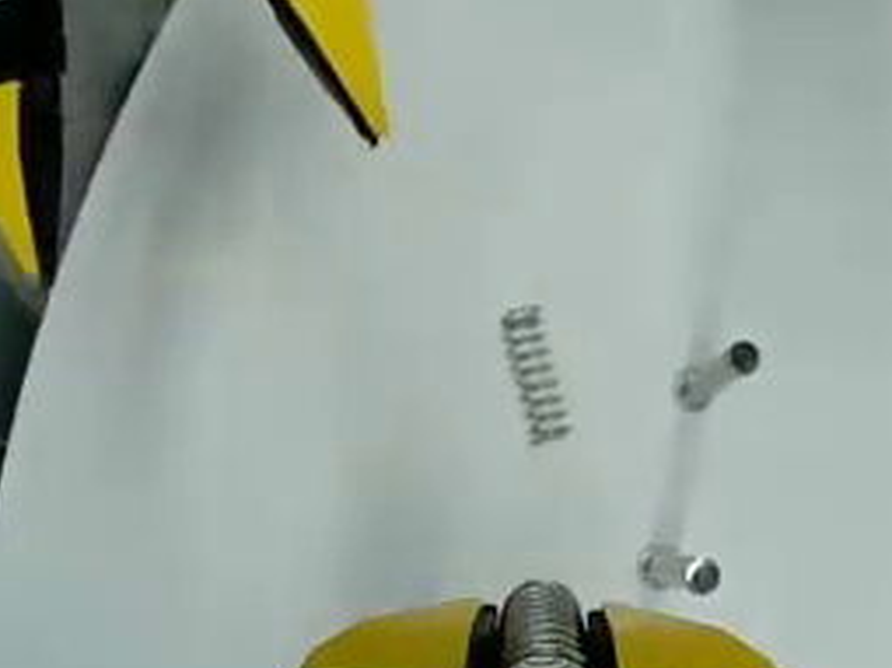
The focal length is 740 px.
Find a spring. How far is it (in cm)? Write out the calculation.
Position in the image: (533, 361)
Edge pixels: (516, 308), (553, 439)
Size in the image = √((553 − 516)² + (439 − 308)²) = 136 px
Real size ≈ 5.3 cm
Depth = focal length × real size / size in the image = 740 × 5.3 / 136 = 28.8 cm
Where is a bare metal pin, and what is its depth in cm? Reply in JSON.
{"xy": [732, 361], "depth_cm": 23.5}
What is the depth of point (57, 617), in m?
0.238
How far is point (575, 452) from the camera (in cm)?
27.8
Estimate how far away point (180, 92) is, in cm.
31.5
